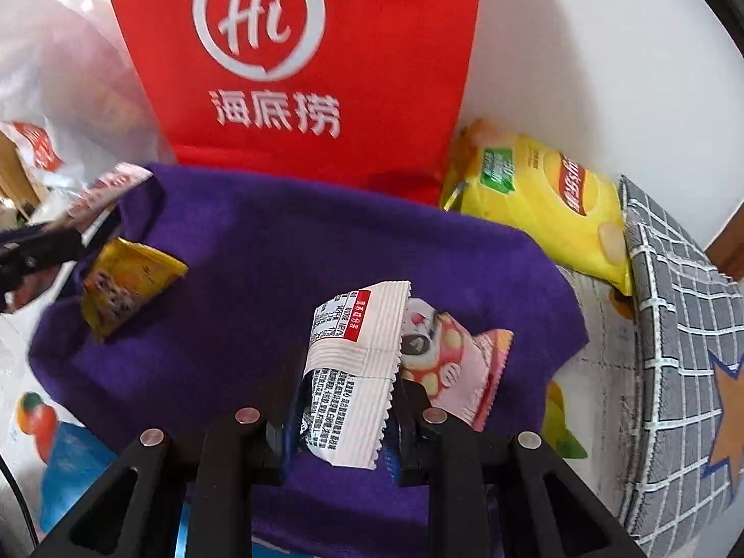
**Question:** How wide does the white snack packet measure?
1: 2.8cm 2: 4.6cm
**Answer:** 1: 2.8cm

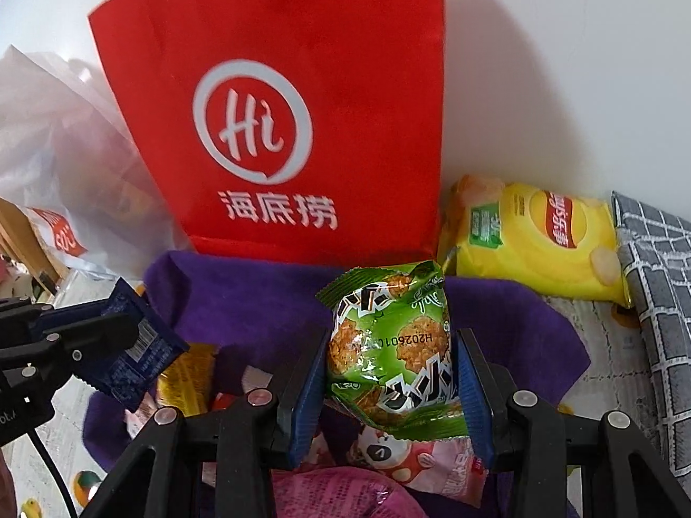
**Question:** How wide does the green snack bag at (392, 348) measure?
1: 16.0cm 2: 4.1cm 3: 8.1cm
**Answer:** 2: 4.1cm

